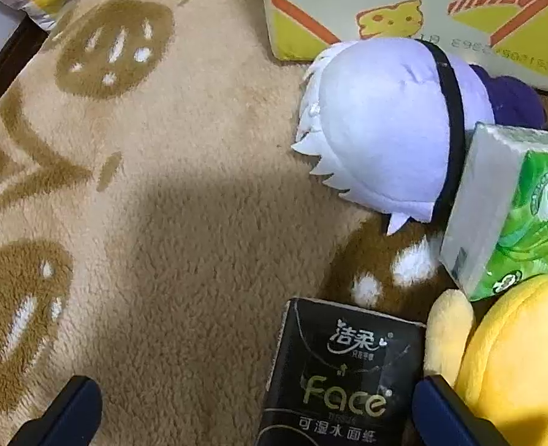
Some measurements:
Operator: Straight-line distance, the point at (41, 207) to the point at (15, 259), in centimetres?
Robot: about 3.2 cm
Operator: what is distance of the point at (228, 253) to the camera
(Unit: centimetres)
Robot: about 14.5 cm
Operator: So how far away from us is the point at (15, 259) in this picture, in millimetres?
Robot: about 166 mm
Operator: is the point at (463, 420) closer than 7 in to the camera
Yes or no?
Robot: yes
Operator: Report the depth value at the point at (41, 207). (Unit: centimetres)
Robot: about 17.6 cm
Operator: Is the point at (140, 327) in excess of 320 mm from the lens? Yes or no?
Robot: no
